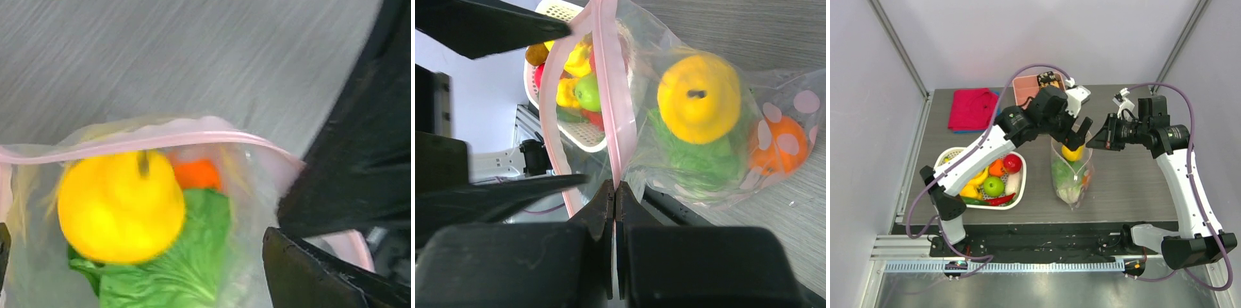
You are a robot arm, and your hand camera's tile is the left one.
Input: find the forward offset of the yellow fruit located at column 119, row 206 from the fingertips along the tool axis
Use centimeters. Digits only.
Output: 5.4
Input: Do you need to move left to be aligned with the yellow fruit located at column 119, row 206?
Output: yes
